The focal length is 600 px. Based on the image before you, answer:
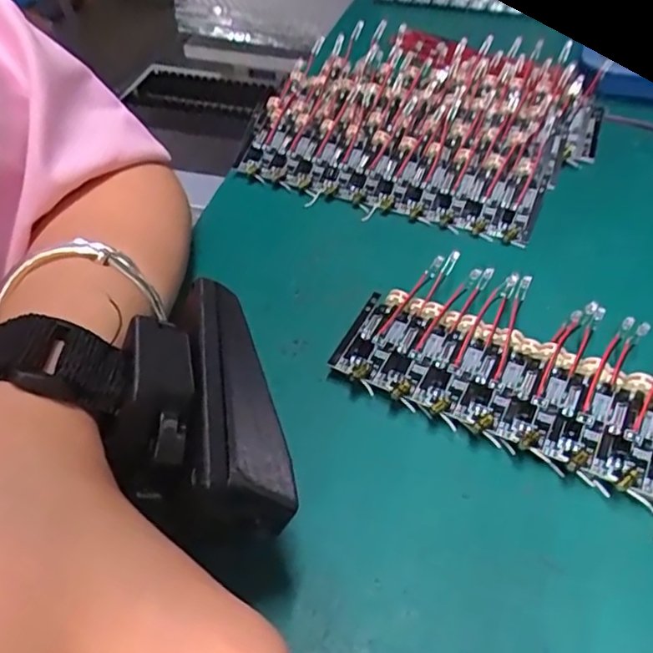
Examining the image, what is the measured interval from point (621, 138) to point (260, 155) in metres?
0.210

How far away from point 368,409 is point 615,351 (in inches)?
3.64

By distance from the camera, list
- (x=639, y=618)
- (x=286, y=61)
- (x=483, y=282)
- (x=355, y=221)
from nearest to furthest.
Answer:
1. (x=639, y=618)
2. (x=483, y=282)
3. (x=355, y=221)
4. (x=286, y=61)

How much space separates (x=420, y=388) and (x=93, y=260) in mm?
121

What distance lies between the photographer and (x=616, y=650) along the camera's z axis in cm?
16.8

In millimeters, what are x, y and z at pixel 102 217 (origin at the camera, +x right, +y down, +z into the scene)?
(-87, -42, 234)

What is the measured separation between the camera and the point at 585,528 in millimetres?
189

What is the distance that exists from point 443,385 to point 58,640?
151 mm

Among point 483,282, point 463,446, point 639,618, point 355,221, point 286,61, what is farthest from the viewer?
point 286,61

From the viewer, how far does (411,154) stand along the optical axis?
325mm

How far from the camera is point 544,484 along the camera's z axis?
0.661 ft

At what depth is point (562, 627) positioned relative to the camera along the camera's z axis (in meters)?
0.173

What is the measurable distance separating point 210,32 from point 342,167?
0.947 m

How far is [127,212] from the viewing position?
0.792 feet

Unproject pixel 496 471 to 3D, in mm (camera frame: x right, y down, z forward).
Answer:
(58, 50, 206)

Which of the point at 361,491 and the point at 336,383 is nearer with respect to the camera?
the point at 361,491

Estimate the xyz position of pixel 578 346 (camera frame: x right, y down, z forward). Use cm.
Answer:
(9.6, 0.8, 23.0)

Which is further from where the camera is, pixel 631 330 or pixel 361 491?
pixel 631 330

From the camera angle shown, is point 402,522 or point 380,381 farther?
point 380,381

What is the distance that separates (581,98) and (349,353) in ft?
0.748

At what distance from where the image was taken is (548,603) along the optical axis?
0.178 metres

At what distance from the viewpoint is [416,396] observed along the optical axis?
218mm

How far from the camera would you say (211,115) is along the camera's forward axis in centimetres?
103.4
